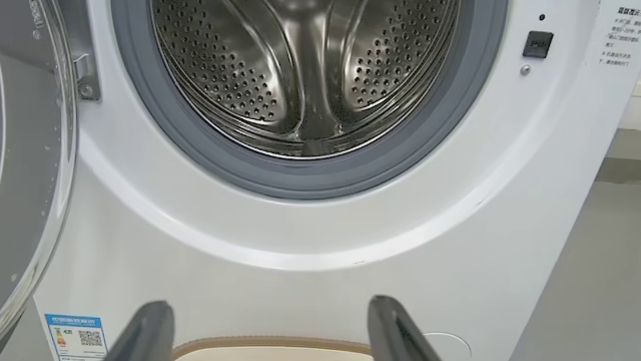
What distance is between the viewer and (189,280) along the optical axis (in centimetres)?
50.1

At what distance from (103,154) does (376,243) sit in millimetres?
281

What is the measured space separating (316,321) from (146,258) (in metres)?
0.199

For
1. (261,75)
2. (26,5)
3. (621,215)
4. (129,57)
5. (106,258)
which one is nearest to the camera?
(26,5)

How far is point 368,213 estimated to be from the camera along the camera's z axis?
50.0 centimetres

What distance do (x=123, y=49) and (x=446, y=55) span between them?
0.916ft

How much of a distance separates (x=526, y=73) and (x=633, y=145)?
1.147m

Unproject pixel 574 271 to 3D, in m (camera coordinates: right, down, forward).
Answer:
(0.468, 0.170, 0.928)

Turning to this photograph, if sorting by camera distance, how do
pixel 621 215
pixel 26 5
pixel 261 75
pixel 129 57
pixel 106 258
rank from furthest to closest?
pixel 621 215 > pixel 261 75 > pixel 106 258 > pixel 129 57 > pixel 26 5

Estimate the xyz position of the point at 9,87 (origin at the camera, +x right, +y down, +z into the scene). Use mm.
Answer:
(-194, -58, 297)

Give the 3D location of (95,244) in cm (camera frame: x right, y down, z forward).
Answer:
(-22.4, 6.4, 47.1)

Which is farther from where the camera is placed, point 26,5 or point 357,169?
point 357,169

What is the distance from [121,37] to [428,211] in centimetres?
32.2

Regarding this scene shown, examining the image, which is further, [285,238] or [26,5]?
[285,238]

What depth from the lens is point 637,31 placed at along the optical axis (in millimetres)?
416

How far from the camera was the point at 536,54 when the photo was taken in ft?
1.426

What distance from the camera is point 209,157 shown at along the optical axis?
461 millimetres

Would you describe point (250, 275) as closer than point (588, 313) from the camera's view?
Yes

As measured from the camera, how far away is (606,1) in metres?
0.403

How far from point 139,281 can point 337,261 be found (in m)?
0.208

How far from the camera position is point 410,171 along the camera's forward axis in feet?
1.587

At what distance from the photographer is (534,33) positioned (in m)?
0.427

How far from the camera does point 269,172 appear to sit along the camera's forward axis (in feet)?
1.562
